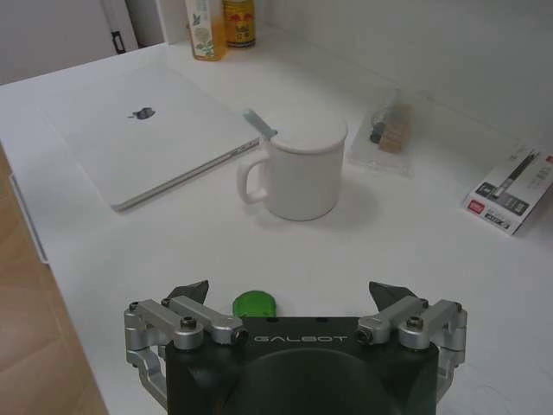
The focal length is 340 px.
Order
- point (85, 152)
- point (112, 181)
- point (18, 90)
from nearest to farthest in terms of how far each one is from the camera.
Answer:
1. point (112, 181)
2. point (85, 152)
3. point (18, 90)

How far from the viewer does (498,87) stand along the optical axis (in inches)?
18.36

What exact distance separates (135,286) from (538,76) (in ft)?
1.760

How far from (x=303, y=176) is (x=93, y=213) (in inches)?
9.50

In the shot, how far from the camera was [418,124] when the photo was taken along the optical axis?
49.1 cm

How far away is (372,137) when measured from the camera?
0.462 meters

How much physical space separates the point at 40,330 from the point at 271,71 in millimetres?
1086

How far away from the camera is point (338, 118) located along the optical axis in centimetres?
34.0

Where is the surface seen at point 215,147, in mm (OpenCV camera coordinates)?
(-75, -83, 447)

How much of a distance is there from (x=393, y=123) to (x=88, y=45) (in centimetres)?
193.7

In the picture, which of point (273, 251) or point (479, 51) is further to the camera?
point (479, 51)

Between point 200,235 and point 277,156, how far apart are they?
0.121 meters

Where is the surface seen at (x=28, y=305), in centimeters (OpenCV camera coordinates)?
(-82.5, 32.4, 113.7)

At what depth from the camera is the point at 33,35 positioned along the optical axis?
1.656m

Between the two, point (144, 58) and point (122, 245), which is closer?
point (122, 245)

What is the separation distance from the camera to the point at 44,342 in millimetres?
1052

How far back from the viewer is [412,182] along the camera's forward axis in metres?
0.416

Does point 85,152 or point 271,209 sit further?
point 85,152

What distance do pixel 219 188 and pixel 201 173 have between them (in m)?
0.037

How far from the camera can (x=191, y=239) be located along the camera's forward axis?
357mm

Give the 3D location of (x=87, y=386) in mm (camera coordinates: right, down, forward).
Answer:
(-536, 511, 974)

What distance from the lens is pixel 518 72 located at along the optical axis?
0.439 meters

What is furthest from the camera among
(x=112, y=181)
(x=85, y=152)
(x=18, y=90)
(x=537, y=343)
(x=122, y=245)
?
(x=18, y=90)
